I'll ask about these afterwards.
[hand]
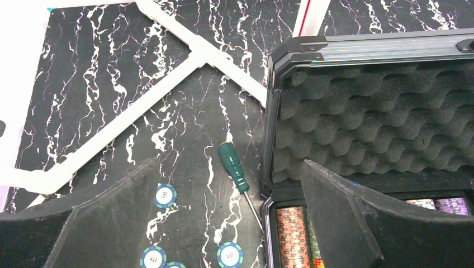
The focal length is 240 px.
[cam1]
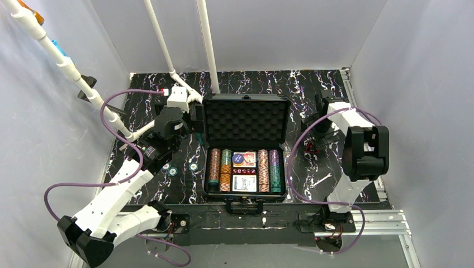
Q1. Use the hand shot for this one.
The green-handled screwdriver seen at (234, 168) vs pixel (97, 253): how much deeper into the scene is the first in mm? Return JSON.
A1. {"result_mm": 312}

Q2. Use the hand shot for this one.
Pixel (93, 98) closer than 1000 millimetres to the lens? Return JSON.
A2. {"result": true}

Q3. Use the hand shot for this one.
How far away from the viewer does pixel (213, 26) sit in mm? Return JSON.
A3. {"result_mm": 524}

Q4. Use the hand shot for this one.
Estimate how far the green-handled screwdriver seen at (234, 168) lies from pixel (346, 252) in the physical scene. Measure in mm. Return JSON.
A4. {"result_mm": 307}

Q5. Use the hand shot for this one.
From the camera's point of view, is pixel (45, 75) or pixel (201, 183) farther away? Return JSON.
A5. {"result": "pixel (45, 75)"}

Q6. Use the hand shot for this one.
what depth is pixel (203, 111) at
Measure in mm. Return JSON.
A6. {"result_mm": 452}

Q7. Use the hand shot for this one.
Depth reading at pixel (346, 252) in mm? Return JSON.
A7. {"result_mm": 90}

